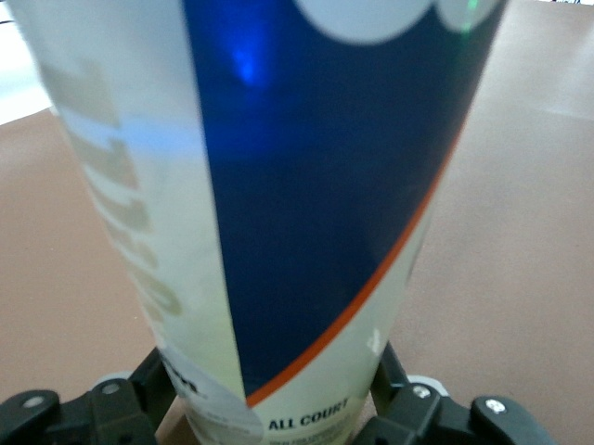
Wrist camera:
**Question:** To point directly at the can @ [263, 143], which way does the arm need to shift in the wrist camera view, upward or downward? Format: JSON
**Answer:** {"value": "up"}

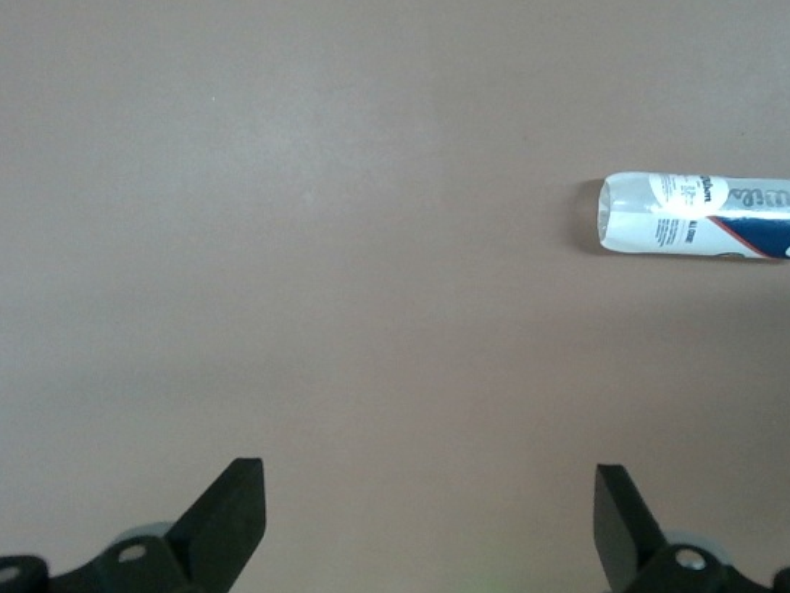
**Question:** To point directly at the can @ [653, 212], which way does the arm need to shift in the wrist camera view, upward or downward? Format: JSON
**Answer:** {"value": "up"}

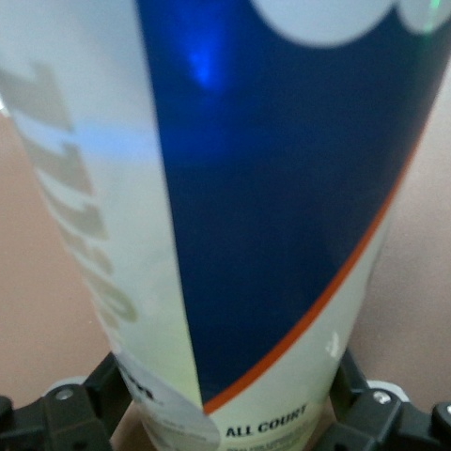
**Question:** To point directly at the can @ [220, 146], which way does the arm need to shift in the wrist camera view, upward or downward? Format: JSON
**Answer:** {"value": "up"}

